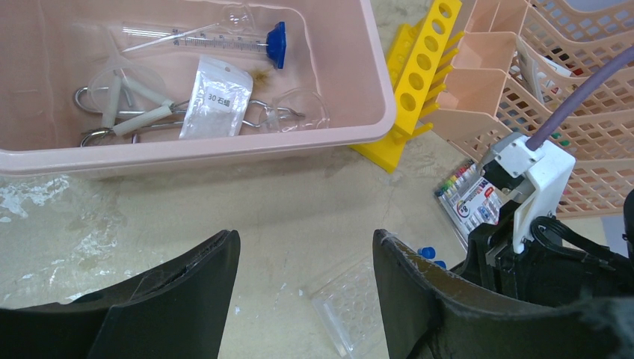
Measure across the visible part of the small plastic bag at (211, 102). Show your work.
True size ≈ 5.7 cm
Edges: (190, 97), (245, 111)
Size in the image = √((245 - 190)² + (111 - 97)²) = 57 px
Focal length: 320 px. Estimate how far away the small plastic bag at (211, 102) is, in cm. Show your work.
Depth = focal length · true size / size in the image = 320 · 5.7 / 57 = 32.0 cm
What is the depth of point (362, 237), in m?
0.407
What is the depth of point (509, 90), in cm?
46.5
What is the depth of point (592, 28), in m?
0.550
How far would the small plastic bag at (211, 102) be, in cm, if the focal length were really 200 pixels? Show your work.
Depth = focal length · true size / size in the image = 200 · 5.7 / 57 = 20.0 cm
